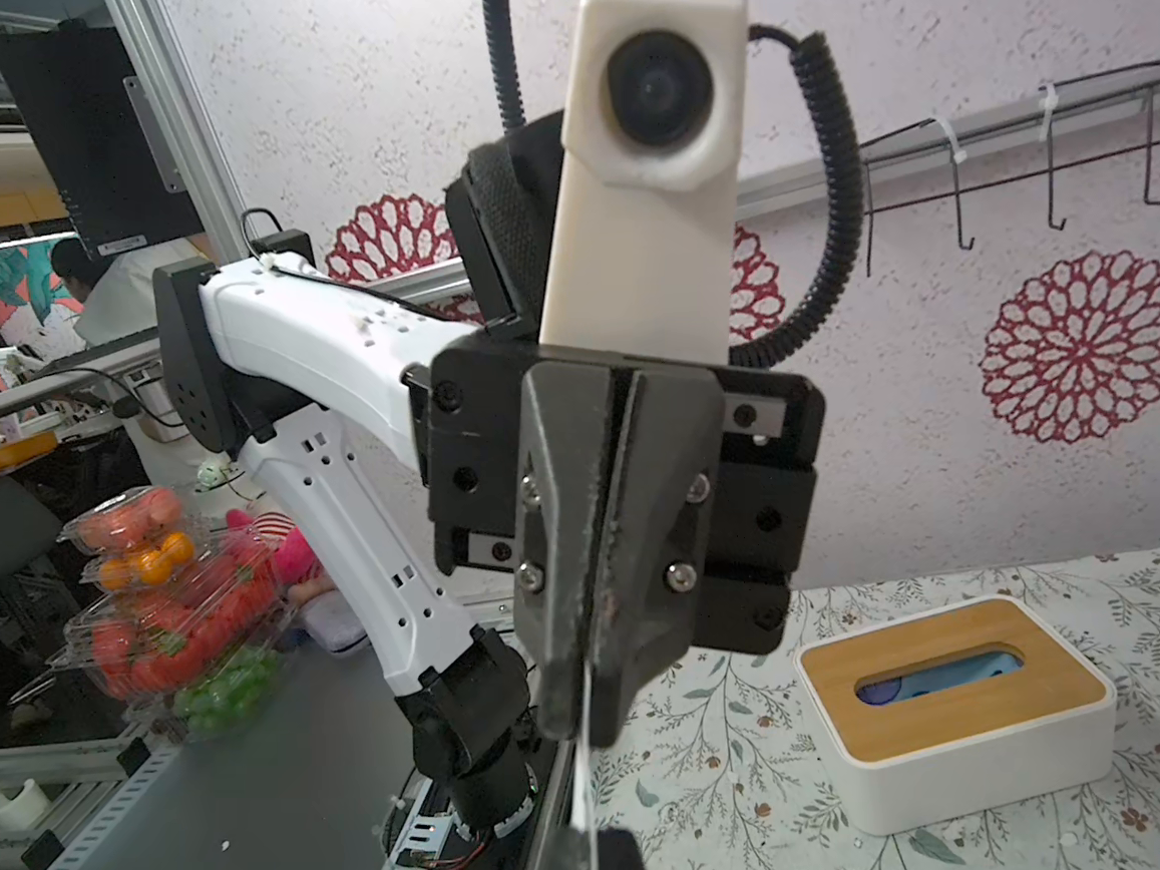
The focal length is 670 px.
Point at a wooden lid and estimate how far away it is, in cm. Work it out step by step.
Location: (1052, 687)
Opposite edges: (825, 709), (1063, 645)
Size in pixels = sqrt((1063 - 825)^2 + (709 - 645)^2) = 246 px
Real size: about 17.1 cm
Distance = focal length * real size / size in pixels = 670 * 17.1 / 246 = 46.6 cm
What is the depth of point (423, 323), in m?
0.342
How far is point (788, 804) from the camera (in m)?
0.491
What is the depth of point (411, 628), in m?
0.461
